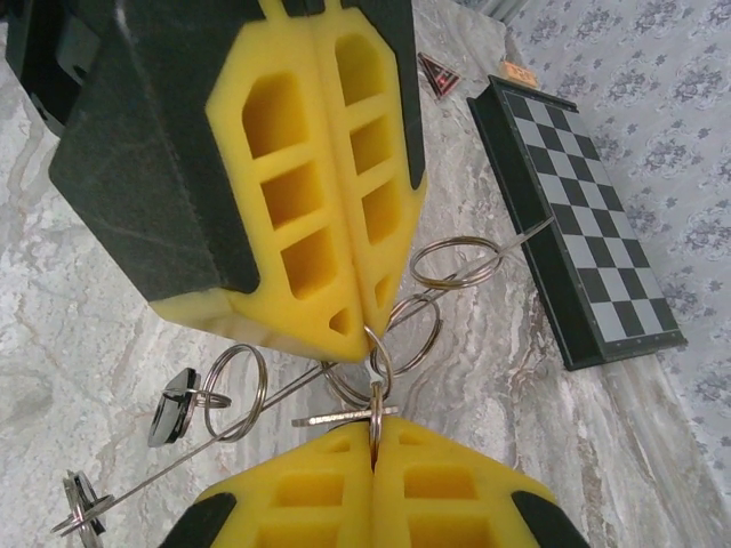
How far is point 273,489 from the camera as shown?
0.067m

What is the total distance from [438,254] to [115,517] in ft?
1.041

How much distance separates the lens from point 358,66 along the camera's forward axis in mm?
76

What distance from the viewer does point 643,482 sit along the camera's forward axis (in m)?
0.446

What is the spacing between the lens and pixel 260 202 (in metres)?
0.062

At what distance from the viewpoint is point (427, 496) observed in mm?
73

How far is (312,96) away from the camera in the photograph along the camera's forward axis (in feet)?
0.213

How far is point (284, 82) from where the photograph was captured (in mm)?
63

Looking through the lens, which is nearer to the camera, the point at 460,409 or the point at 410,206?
the point at 410,206

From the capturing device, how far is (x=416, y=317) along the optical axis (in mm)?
384

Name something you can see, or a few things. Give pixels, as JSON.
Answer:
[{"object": "keyring", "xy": [377, 357]}]

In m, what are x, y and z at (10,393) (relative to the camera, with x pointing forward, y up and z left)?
(0.228, -0.061, 0.184)

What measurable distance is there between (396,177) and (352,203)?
0.013m

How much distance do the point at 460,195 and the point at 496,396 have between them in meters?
0.214

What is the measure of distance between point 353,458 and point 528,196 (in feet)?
1.559

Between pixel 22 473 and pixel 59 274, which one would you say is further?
pixel 59 274

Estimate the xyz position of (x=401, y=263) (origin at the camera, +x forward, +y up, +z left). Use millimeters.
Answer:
(91, 2, -7)

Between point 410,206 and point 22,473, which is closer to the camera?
point 410,206
